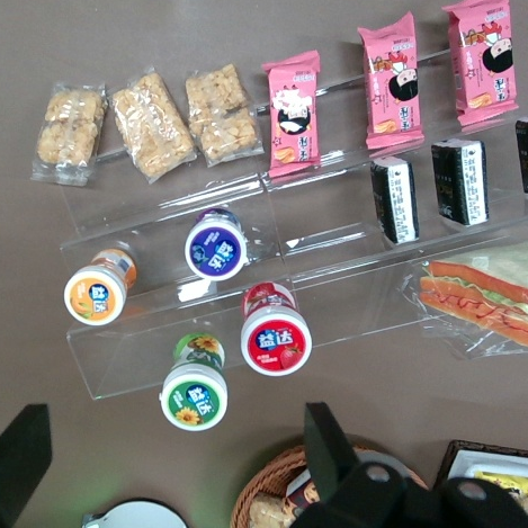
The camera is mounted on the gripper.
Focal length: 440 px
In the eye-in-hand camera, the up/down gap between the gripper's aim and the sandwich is 8 mm up.
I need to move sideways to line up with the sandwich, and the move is 232 mm right.
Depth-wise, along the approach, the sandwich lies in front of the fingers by 175 mm.
